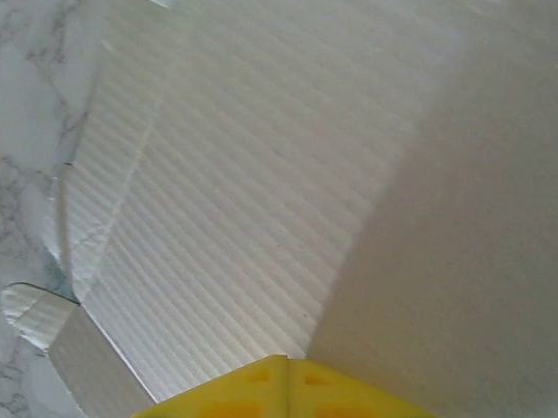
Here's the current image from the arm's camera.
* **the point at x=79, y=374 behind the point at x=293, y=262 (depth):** 4.7cm
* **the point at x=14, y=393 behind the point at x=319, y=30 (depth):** 8.8cm
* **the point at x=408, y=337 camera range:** 8.5cm
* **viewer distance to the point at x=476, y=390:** 7.9cm
